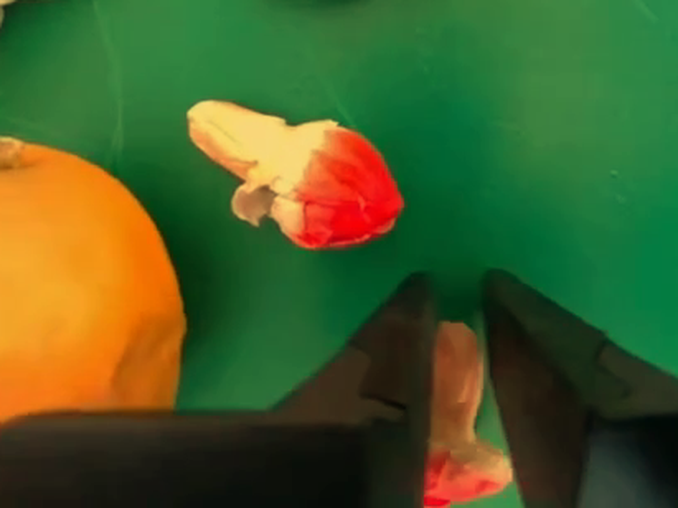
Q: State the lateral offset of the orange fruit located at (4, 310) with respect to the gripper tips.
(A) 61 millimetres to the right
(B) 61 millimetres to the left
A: (B)
